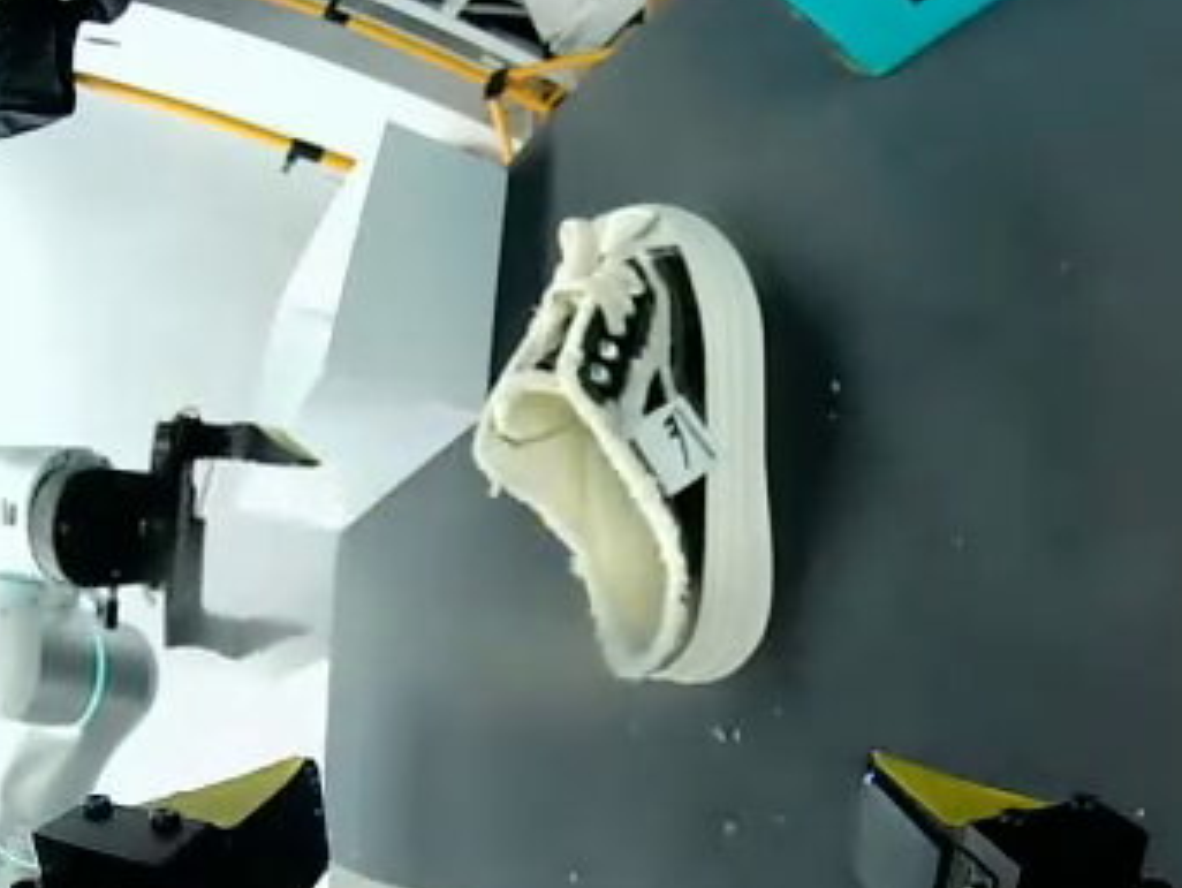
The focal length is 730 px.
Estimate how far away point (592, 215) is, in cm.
52.1
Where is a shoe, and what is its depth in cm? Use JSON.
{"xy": [627, 419], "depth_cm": 30.4}
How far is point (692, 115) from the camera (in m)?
0.44
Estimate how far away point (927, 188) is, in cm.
27.7
